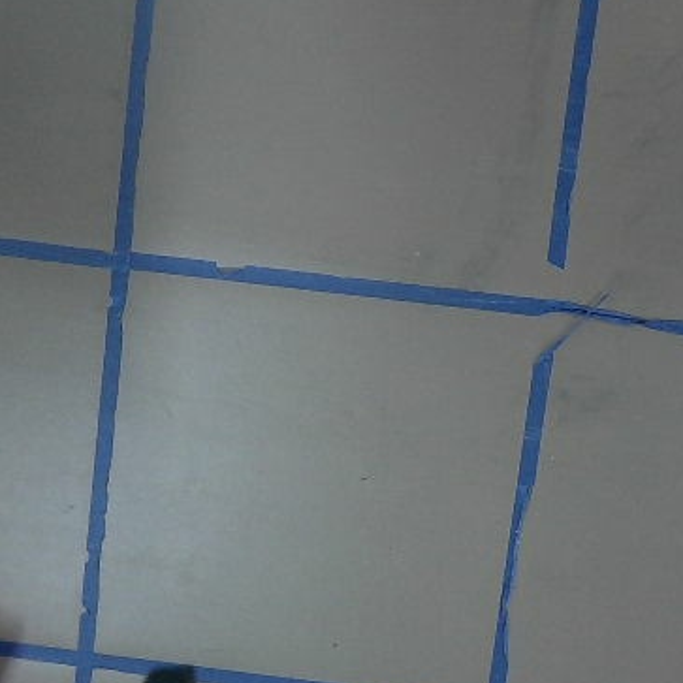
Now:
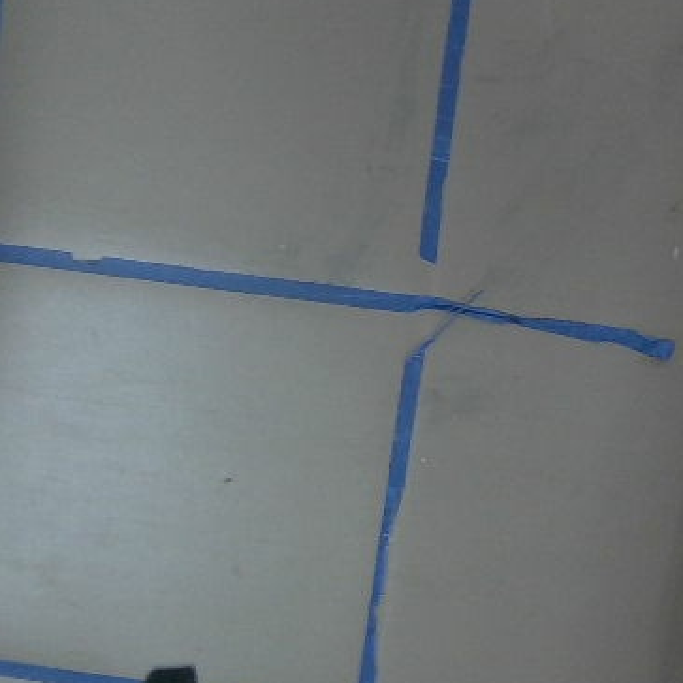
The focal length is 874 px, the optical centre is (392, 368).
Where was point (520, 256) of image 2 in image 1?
[645, 261]
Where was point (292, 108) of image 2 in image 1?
[428, 123]
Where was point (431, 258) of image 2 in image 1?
[560, 263]
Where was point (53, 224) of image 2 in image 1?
[199, 236]
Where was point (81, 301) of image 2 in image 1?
[225, 309]
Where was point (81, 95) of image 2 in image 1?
[228, 114]
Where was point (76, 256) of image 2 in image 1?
[220, 265]
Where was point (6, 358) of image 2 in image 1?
[151, 364]
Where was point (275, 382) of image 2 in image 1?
[410, 384]
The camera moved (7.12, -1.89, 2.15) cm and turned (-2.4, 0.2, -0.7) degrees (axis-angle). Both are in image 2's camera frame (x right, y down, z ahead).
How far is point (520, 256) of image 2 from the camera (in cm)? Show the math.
Match in image 1: (645, 261)
Lens distortion: small
Corrected for the turn = (645, 261) rotated by (2.4, -0.2, 0.7) degrees = (645, 227)
Disparity in x = 645 − 520 = 125 px
Pixels from centre = 645 − 392 = 253 px
Depth = (focal length × move right − pixels from centre × move ahead) ÷ disparity = (874 × 7.12 − 253 × 2.15) ÷ 125 = (6222.88 − 543.95) ÷ 125 = 5678.93 ÷ 125 = 45.4 cm
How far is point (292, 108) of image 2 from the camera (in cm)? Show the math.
Match in image 1: (428, 123)
Lens distortion: small
Corrected for the turn = (428, 123) rotated by (2.4, -0.2, 0.7) degrees = (429, 84)
Disparity in x = 429 − 292 = 137 px
Pixels from centre = 429 − 392 = 37 px
Depth = (focal length × move right − pixels from centre × move ahead) ÷ disparity = (874 × 7.12 − 37 × 2.15) ÷ 137 = (6222.88 − 79.55) ÷ 137 = 6143.33 ÷ 137 = 44.8 cm
